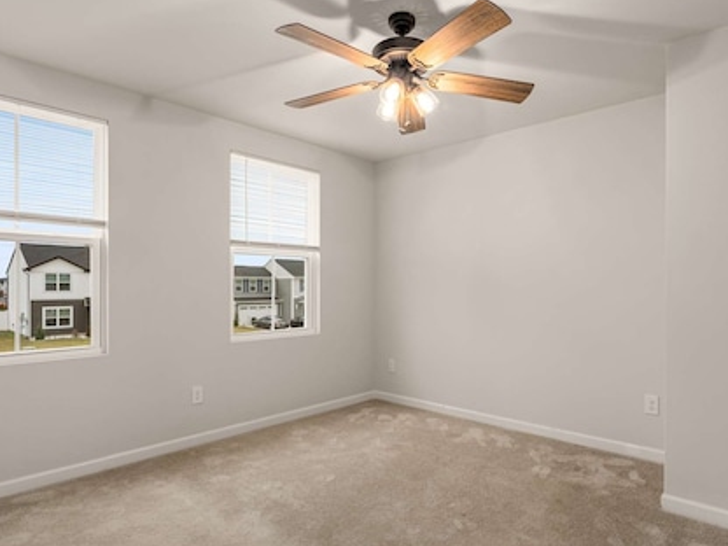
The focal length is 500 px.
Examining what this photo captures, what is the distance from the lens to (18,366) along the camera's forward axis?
3.01 m

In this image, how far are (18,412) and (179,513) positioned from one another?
1180mm

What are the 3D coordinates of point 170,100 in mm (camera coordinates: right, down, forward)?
(-1366, -1220, 3687)

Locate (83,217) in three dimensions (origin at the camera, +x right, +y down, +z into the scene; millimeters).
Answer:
(-1793, -346, 3323)

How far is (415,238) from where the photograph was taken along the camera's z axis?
4883mm

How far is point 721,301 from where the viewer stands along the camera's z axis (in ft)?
7.97

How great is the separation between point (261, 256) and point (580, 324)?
2694 millimetres

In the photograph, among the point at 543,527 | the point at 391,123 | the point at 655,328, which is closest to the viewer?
the point at 543,527

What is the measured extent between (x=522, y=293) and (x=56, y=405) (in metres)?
3.40

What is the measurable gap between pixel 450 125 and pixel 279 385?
2.64 metres

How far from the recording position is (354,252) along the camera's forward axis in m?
5.06

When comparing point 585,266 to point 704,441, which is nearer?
point 704,441

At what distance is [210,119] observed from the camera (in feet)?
13.0

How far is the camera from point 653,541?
2246 mm

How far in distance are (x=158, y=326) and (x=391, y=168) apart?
2.72 meters

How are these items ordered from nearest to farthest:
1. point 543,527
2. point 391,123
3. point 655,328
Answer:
point 543,527 < point 655,328 < point 391,123

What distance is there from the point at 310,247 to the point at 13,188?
7.45ft

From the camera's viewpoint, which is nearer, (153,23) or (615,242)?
(153,23)

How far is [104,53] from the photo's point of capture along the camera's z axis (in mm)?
2975

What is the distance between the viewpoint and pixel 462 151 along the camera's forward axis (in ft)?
14.8

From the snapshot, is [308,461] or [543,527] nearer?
[543,527]

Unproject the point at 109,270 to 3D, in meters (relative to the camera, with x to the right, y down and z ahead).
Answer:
(-1.67, -0.01, 3.39)

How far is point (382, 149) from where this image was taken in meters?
4.79
